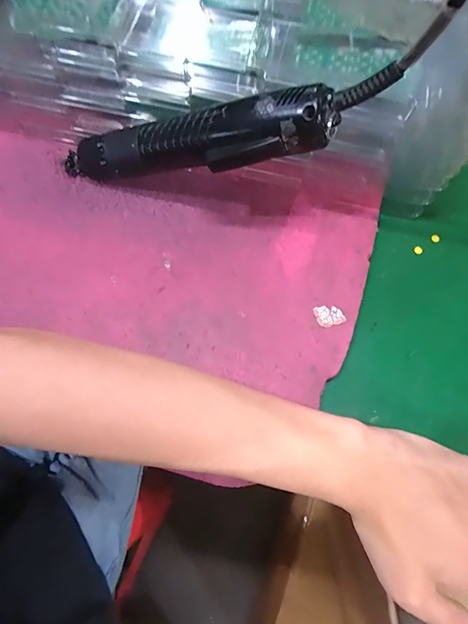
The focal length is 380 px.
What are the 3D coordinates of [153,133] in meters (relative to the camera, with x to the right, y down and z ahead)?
(-0.058, -0.128, 0.271)

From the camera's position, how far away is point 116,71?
0.901 feet

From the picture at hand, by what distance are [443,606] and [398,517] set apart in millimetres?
55

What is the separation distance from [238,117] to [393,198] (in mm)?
160

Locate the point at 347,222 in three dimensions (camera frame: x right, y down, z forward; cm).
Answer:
(9.5, -7.5, 31.7)

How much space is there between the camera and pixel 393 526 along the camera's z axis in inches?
8.51

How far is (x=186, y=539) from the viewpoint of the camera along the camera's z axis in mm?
888

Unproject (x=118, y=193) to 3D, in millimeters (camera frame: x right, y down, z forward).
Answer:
(-97, -99, 318)

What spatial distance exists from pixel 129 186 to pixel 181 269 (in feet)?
0.290

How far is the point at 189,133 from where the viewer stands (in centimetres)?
25.9

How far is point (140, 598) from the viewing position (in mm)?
852

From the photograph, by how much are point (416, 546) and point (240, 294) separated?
0.193 m

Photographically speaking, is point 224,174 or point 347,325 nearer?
point 347,325

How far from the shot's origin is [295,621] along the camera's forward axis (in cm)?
66.9

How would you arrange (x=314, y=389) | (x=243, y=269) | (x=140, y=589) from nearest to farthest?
(x=314, y=389) → (x=243, y=269) → (x=140, y=589)

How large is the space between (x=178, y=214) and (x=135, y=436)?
18.9 centimetres

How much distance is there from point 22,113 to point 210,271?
0.210 m

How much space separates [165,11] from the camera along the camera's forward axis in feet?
1.036

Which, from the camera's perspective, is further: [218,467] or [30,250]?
[30,250]

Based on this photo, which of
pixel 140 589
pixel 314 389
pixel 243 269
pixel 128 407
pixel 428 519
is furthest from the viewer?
pixel 140 589

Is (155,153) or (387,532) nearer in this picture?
(387,532)

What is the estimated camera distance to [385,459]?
0.228 meters

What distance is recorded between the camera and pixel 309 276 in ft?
0.982
